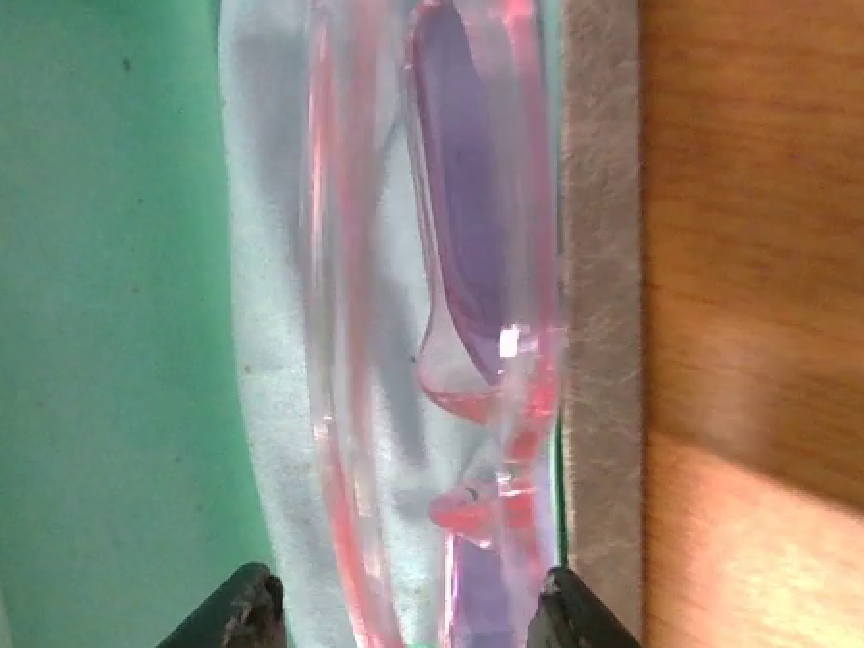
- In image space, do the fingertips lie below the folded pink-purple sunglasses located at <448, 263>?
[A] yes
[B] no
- A
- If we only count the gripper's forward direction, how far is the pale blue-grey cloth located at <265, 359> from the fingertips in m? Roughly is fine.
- 0.04 meters
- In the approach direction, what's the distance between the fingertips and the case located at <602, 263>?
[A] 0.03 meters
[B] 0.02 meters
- B
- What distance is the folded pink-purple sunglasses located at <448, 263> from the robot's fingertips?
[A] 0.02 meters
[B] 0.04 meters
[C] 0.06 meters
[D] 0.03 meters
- B
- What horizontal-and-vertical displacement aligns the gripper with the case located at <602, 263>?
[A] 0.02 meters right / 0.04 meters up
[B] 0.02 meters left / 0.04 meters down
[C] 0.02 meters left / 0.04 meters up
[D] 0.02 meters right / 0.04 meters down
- A
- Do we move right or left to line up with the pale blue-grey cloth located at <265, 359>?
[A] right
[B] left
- B
